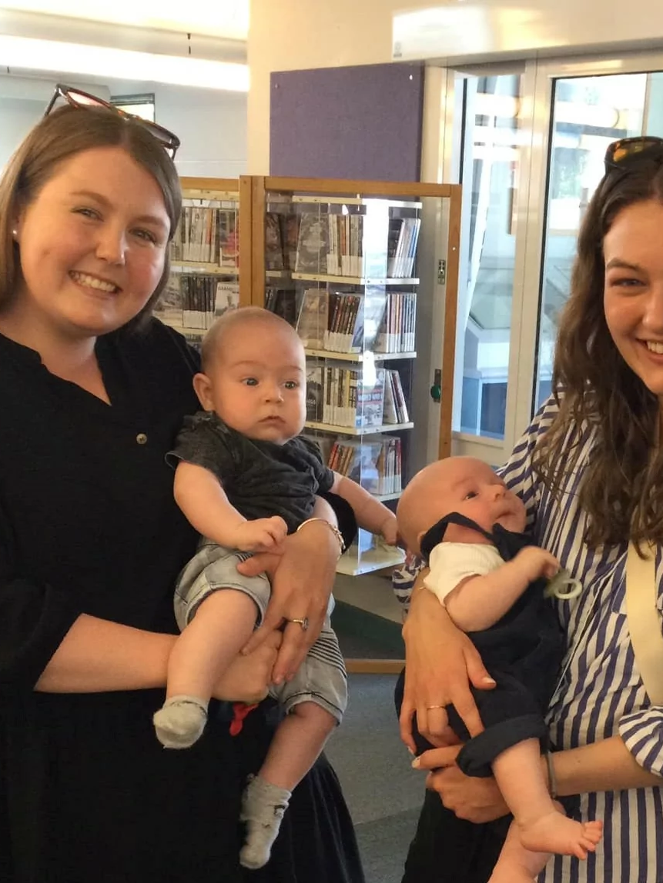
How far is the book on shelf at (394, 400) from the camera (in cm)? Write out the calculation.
Edge pixels: (393, 370), (396, 424)
Actual size ≈ 25.5 cm
Size in the image = √((396 - 393)² + (424 - 370)²) = 54 px
Focal length ≈ 980 px
Depth = focal length · actual size / size in the image = 980 · 25.5 / 54 = 462.8 cm
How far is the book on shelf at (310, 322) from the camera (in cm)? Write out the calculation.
Edge pixels: (317, 287), (309, 348)
Actual size ≈ 27.8 cm
Size in the image = √((317 - 309)² + (348 - 287)²) = 62 px
Depth = focal length · actual size / size in the image = 980 · 27.8 / 62 = 439.4 cm
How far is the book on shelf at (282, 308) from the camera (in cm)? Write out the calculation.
Edge pixels: (292, 287), (292, 326)
Actual size ≈ 17.5 cm
Size in the image = 326 - 287 = 39 px
Depth = focal length · actual size / size in the image = 980 · 17.5 / 39 = 439.7 cm
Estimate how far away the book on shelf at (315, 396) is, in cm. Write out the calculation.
Edge pixels: (315, 362), (315, 422)
Actual size ≈ 27.8 cm
Size in the image = 422 - 362 = 60 px
Depth = focal length · actual size / size in the image = 980 · 27.8 / 60 = 454.1 cm
